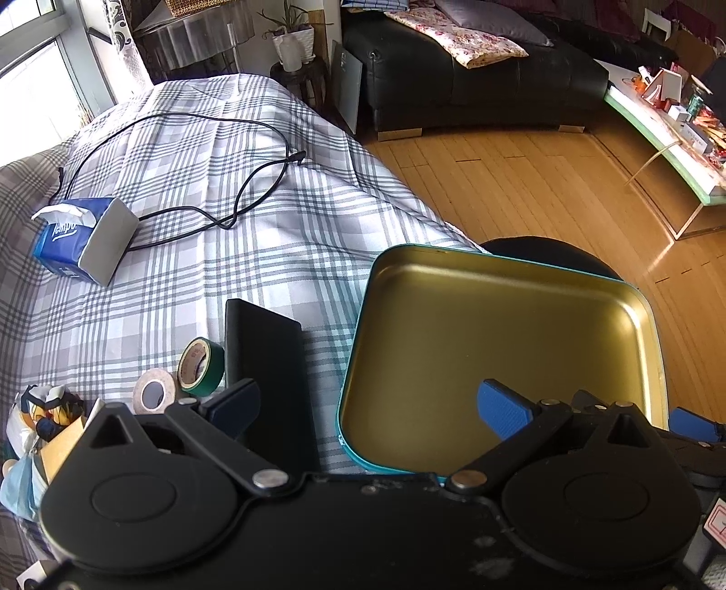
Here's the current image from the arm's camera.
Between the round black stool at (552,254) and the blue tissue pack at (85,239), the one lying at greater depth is the round black stool.
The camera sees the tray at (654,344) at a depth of 10 inches.
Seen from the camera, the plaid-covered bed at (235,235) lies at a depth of 13 inches.
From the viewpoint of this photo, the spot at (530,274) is 12 inches away.
